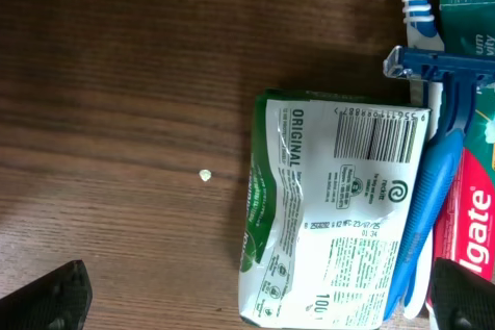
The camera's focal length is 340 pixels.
Which side, right or left, should the arm veer to deliberately nudge the toothpaste tube at pixel column 491, row 11?
right
Sweeping right in the camera image, does the gripper travel away from or toward the blue razor at pixel column 468, row 73?
toward
